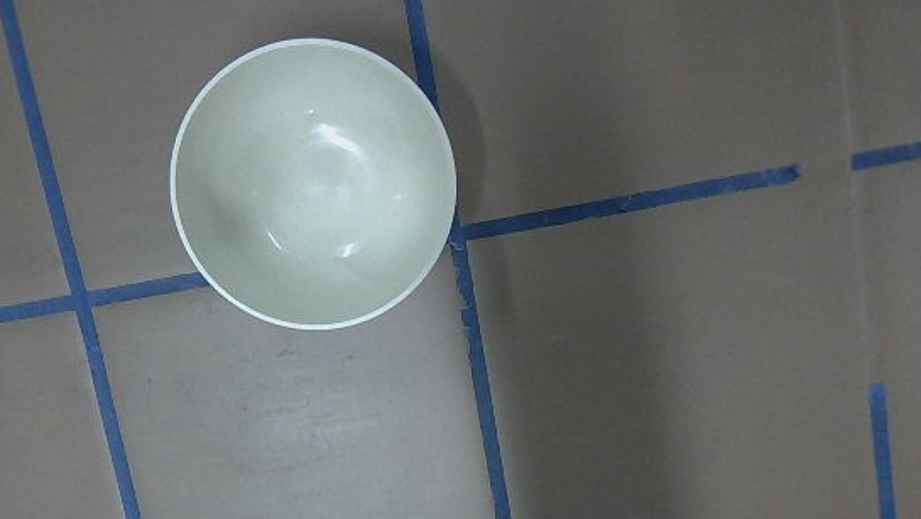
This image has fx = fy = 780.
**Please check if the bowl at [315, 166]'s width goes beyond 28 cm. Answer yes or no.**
no

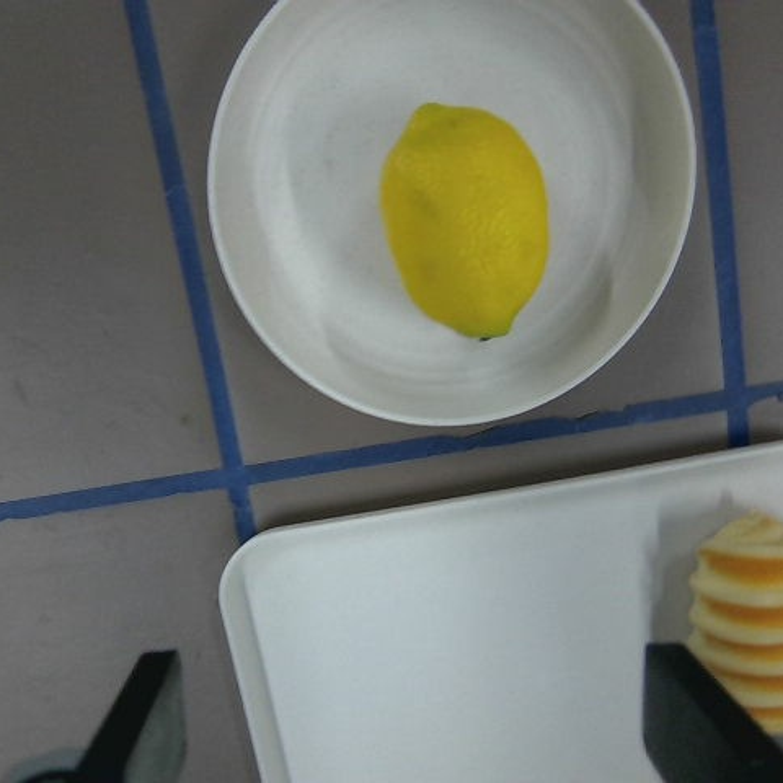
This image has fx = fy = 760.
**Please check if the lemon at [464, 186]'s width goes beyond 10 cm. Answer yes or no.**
no

